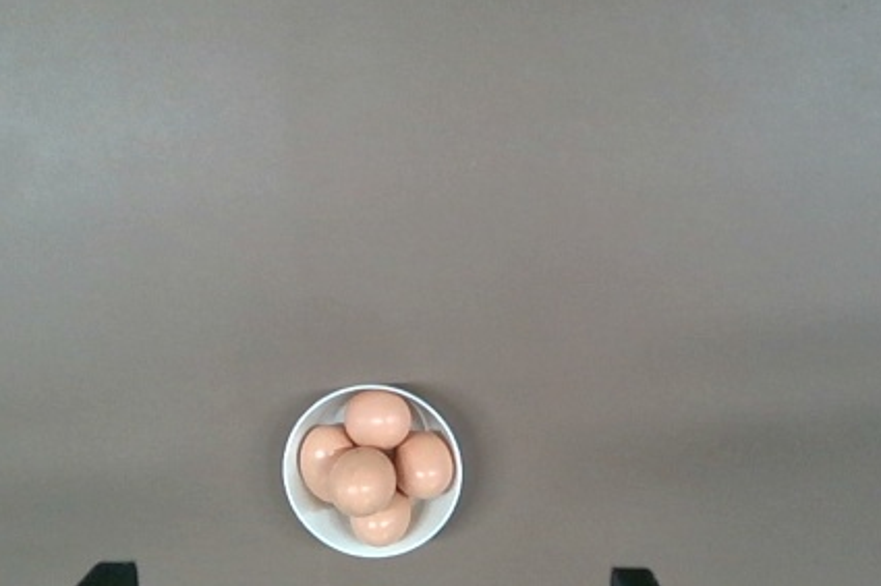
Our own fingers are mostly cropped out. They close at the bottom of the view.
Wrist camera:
The range from the camera to the bowl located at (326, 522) is 54.2 cm.
Measured against the claw, the bowl lies left.
Distance from the claw tips to the brown egg located at (421, 460) is estimated at 36.3 cm.
